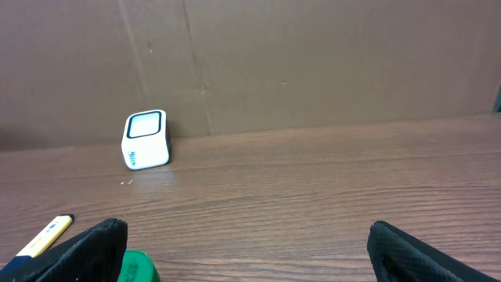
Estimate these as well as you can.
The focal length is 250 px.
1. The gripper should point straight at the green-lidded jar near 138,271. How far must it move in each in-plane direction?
Move 90 mm left and 112 mm down.
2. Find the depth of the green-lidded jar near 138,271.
206 mm, roughly.
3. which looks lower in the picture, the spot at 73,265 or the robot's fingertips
The spot at 73,265 is lower in the picture.
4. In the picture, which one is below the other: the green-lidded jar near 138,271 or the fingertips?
The green-lidded jar near 138,271 appears below the fingertips in the picture.
